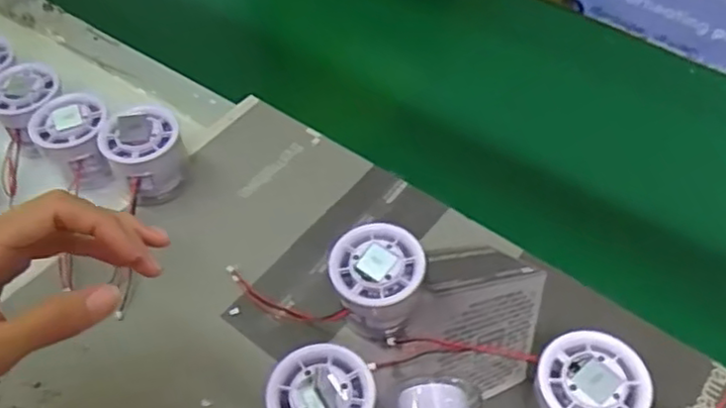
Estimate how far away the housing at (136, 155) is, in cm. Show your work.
Endpoints: (141, 105), (141, 205)
Actual size ≈ 7.6 cm
Size in pixels = 205 − 105 = 100 px
Focal length ≈ 690 px
Distance from the camera = focal length × actual size / size in pixels = 690 × 7.6 / 100 = 52.4 cm
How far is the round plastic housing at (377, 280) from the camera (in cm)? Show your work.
Endpoints: (382, 222), (382, 337)
Actual size ≈ 7.5 cm
Size in pixels = 337 − 222 = 115 px
Distance from the camera = focal length × actual size / size in pixels = 690 × 7.5 / 115 = 45.0 cm
